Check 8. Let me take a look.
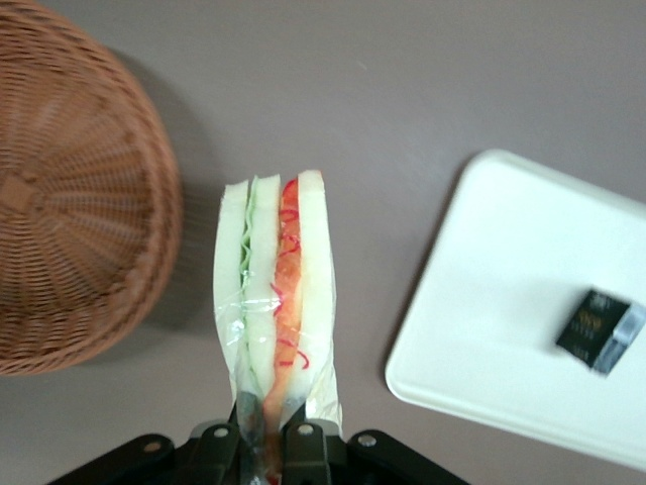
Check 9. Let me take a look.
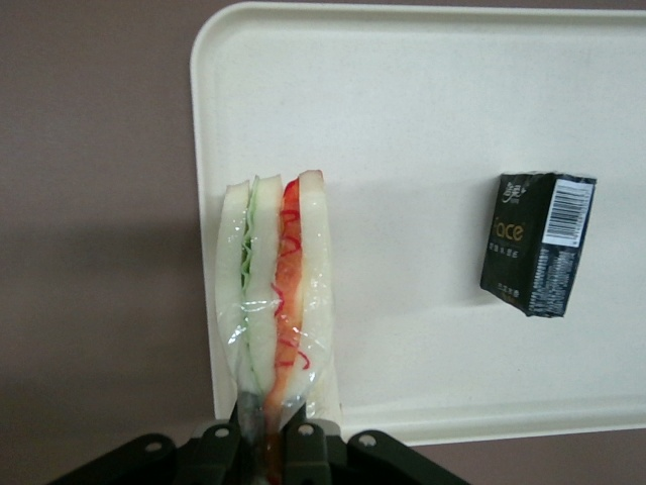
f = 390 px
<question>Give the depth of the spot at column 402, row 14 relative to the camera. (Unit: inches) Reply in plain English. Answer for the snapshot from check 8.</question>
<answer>The spot at column 402, row 14 is at a depth of 13.6 in.</answer>
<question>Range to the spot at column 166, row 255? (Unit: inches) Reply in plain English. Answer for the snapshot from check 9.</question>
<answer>In camera coordinates, the spot at column 166, row 255 has a depth of 9.3 in.</answer>
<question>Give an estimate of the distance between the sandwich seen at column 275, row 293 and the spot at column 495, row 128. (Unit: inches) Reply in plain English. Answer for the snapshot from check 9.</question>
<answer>distance from the sandwich seen at column 275, row 293 to the spot at column 495, row 128 is roughly 7.3 in</answer>
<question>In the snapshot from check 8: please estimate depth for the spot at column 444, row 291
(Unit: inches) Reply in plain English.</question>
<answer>The image puts the spot at column 444, row 291 at a depth of 15.5 in.</answer>
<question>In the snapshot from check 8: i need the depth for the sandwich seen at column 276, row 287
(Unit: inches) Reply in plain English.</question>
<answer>The camera is separated from the sandwich seen at column 276, row 287 by 5.3 in.</answer>
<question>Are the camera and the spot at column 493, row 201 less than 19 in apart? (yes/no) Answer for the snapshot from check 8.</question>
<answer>yes</answer>
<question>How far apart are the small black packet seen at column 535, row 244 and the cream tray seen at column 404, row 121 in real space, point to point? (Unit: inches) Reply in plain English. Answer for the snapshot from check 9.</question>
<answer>The actual distance between the small black packet seen at column 535, row 244 and the cream tray seen at column 404, row 121 is close to 4.0 in.</answer>
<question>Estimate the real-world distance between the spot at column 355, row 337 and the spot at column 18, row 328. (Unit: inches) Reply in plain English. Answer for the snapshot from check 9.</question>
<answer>The Euclidean distance from the spot at column 355, row 337 to the spot at column 18, row 328 measures 8.1 in.</answer>
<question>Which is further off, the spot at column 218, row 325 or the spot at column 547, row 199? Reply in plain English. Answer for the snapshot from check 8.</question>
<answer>When the spot at column 218, row 325 and the spot at column 547, row 199 are compared by camera distance, the farther is the spot at column 547, row 199.</answer>
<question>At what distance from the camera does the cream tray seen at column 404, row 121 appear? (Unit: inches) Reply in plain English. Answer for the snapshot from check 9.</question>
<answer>From the lens, the cream tray seen at column 404, row 121 is about 9.3 in away.</answer>
